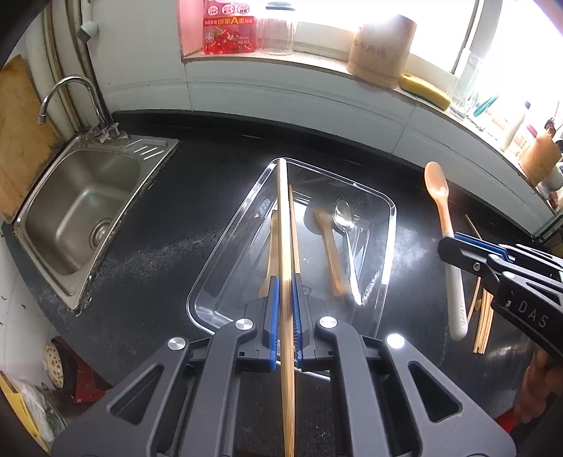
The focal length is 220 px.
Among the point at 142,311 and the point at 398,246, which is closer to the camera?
the point at 142,311

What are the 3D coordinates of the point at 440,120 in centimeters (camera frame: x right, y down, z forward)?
(28.5, -19.4, 27.4)

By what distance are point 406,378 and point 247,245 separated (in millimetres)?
260

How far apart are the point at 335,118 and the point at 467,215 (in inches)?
15.28

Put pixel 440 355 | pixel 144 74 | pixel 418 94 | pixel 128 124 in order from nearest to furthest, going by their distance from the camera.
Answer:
pixel 440 355 → pixel 418 94 → pixel 144 74 → pixel 128 124

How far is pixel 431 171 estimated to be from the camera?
0.425 feet

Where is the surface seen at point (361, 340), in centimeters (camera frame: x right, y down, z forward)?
(2.8, 4.0, 6.6)

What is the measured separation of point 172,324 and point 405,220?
401 mm

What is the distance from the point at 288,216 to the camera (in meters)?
0.149

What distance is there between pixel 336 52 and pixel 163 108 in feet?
1.341

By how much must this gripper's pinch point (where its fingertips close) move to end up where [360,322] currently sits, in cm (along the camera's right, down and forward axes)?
(10.1, 8.6, 11.3)

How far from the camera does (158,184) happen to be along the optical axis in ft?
1.107

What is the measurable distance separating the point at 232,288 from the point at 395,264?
24.2 centimetres

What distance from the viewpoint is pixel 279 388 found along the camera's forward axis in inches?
8.00

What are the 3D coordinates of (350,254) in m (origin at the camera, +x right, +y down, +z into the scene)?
(0.096, 0.038, 0.292)

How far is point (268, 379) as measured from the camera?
0.208m

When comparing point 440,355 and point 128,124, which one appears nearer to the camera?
point 440,355

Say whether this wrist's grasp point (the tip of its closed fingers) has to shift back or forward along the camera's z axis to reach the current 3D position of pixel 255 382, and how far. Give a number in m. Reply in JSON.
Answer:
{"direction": "forward", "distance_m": 0.074}

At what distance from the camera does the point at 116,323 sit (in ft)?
0.695

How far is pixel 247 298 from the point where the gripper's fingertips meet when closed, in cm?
14.1

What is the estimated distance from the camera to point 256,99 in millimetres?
359

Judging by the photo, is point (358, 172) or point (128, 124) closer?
point (358, 172)

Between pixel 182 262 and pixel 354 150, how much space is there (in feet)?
1.181

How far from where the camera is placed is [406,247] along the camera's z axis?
0.317m

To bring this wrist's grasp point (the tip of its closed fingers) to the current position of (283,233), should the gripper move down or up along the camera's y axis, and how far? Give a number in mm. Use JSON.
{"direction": "up", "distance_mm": 31}

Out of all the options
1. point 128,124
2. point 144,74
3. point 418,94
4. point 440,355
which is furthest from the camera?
point 128,124

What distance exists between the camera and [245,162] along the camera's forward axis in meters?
0.378
